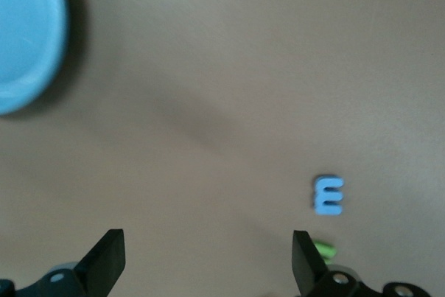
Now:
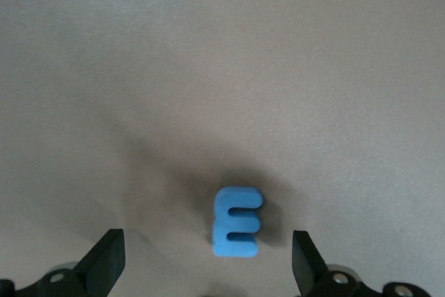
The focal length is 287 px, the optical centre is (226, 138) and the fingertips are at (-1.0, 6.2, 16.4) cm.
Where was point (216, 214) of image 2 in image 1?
[316, 191]
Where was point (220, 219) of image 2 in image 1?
[319, 194]
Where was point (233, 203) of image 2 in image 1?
[326, 184]
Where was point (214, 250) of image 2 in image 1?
[316, 212]
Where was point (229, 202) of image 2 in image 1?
[324, 184]
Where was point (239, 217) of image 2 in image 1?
[330, 192]
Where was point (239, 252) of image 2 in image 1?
[330, 212]
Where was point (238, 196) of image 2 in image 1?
[328, 180]
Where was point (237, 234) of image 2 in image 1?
[329, 202]
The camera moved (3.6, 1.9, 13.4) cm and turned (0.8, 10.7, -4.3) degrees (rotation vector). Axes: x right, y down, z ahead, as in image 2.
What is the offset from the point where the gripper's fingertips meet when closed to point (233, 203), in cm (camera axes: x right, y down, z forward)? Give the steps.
Match in image 1: (326, 184)
Lens distortion: small
Without the rotation = (326, 184) rotated by (-0.8, -10.7, 4.3) degrees = (266, 191)
Parallax in x = 266 - 233 = 33 px
Pixels from centre = 266 - 226 = 40 px
Depth = (focal length * move right - pixels from centre * move ahead) / parallax = (287 * 3.6 - 40 * 13.4) / 33 = (1033.2 - 536) / 33 = 497.2 / 33 = 15.1 cm
Right of the camera = (x - centre x) * depth / focal length = (233 - 226) * 15.1 / 287 = 0.4 cm
Down from the camera = (y - centre y) * depth / focal length = (203 - 138) * 15.1 / 287 = 3.4 cm
From the fingertips = (right, down, depth) - fingertips = (0.4, 3.4, 15.1) - (-1.0, 6.2, 16.4) = (1.4, -2.8, -1.3) cm
Would closing now pinch that exact spot? no
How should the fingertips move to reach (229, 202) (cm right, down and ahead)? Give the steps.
Match in image 1: (324, 184)
Lens distortion: small
Without the rotation = (324, 184) rotated by (-0.8, -10.7, 4.3) degrees = (264, 191)
Parallax in x = 264 - 229 = 35 px
Pixels from centre = 264 - 226 = 38 px
Depth = (focal length * move right - pixels from centre * move ahead) / parallax = (287 * 3.6 - 38 * 13.4) / 35 = (1033.2 - 509.2) / 35 = 524 / 35 = 15.0 cm
Right of the camera = (x - centre x) * depth / focal length = (229 - 226) * 15.0 / 287 = 0.2 cm
Down from the camera = (y - centre y) * depth / focal length = (202 - 138) * 15.0 / 287 = 3.3 cm
From the fingertips = (right, down, depth) - fingertips = (0.2, 3.3, 15.0) - (-1.0, 6.2, 16.4) = (1.2, -2.9, -1.4) cm
Would closing now pinch that exact spot? no
